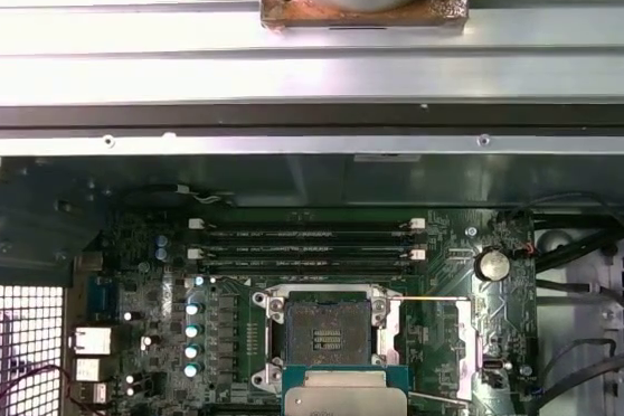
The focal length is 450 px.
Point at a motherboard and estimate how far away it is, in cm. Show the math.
Location: (227, 295)
Opposite edges: (126, 339), (536, 347)
Size in pixels = sqrt((536 - 126)^2 + (347 - 339)^2) = 410 px
Actual size ≈ 27.9 cm
Depth = focal length * actual size / size in pixels = 450 * 27.9 / 410 = 30.6 cm
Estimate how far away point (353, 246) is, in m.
0.305
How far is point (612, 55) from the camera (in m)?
0.325
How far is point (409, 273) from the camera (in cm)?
29.5
